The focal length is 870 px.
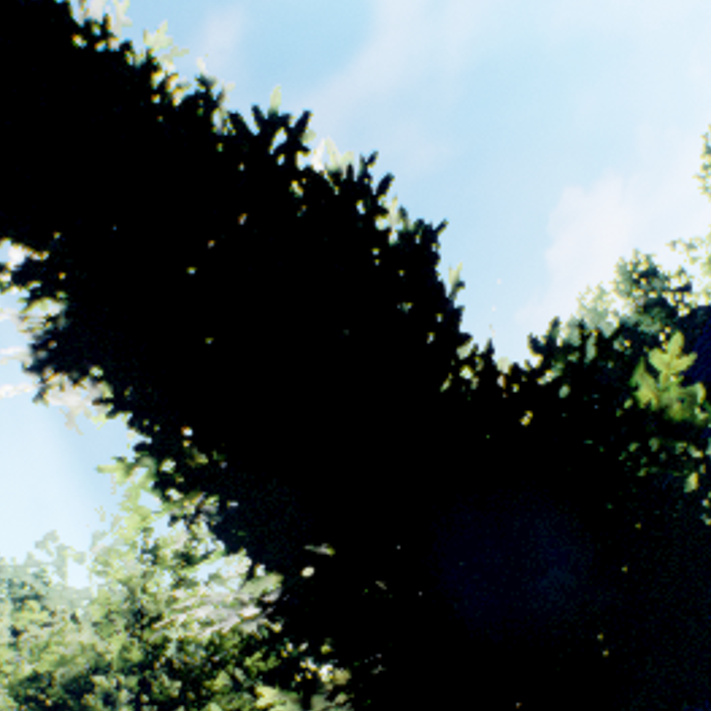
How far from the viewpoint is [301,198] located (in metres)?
10.8

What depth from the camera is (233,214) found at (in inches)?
406

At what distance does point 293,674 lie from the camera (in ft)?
170

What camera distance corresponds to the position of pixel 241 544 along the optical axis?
947 centimetres

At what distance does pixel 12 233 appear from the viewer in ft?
37.2

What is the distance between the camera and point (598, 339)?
28.0 ft

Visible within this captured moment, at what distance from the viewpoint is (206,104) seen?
40.2 feet

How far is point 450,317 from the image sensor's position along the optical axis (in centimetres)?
1065

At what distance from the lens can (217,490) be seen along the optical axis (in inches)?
337
